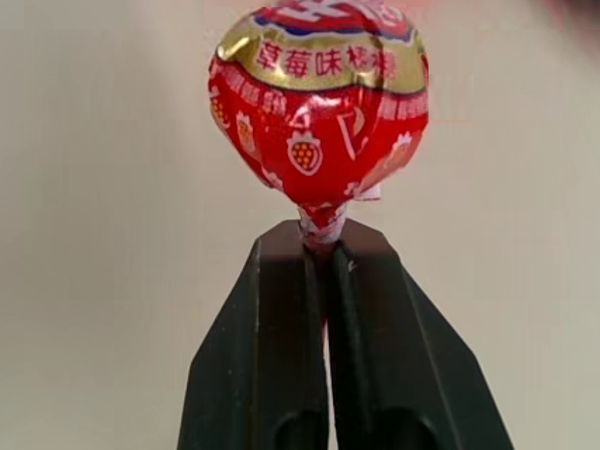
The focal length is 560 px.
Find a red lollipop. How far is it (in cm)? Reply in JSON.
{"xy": [319, 97], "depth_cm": 7.0}
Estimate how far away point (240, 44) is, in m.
0.076
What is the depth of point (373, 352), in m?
0.064
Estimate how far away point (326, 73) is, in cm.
7.1
